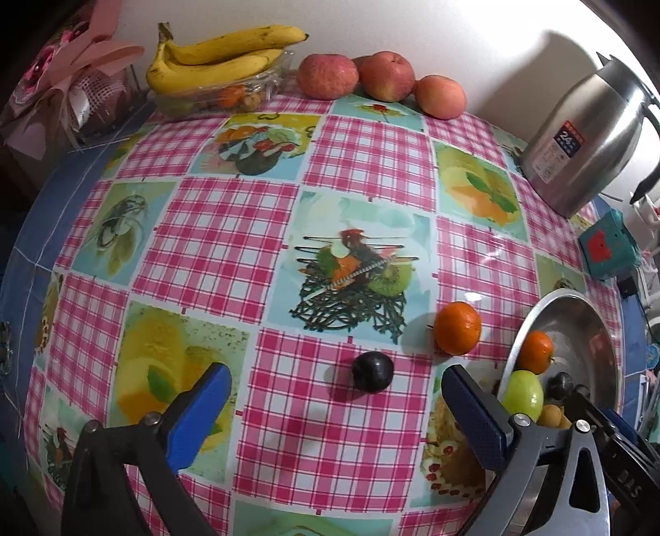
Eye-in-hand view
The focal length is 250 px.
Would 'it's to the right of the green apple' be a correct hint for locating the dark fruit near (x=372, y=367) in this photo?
no

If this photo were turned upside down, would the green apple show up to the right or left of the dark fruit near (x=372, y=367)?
left

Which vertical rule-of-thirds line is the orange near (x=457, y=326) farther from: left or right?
left

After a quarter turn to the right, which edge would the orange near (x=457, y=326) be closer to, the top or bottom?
bottom

